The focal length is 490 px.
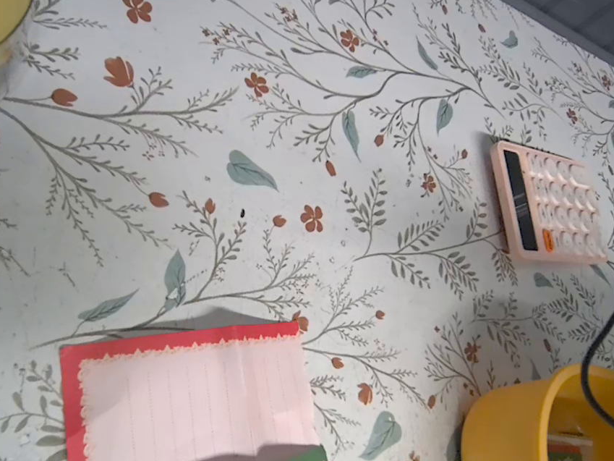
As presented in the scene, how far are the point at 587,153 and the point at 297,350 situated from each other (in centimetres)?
36.9

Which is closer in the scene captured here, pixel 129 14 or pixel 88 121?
pixel 88 121

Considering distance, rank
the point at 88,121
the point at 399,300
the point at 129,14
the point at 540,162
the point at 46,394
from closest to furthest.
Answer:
the point at 46,394
the point at 88,121
the point at 129,14
the point at 399,300
the point at 540,162

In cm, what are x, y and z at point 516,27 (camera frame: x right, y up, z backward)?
(18.3, 16.4, -47.6)

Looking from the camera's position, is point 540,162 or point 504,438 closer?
point 504,438

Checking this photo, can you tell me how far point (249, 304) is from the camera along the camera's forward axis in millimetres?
251

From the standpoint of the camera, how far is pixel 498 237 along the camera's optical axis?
1.248 ft

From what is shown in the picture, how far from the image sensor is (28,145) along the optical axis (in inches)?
8.47

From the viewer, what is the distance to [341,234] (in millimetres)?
298

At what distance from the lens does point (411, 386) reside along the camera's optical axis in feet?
0.962

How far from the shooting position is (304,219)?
28.6cm

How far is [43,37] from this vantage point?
9.24 inches

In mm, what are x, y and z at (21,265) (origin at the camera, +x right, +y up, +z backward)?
(-122, -14, -197)

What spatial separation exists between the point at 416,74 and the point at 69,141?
0.252 m

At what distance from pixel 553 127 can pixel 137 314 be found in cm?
40.1

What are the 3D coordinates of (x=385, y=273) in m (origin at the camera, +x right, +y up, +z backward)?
(0.048, -0.027, -0.308)

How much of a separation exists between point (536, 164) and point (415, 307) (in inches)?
6.62

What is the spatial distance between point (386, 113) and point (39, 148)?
0.223 meters

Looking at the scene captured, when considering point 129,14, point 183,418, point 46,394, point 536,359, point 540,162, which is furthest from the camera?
point 540,162

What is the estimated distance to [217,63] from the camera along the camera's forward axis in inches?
11.24

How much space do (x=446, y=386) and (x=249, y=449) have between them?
144 millimetres

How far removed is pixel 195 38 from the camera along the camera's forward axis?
283 millimetres

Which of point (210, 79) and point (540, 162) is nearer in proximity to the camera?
point (210, 79)
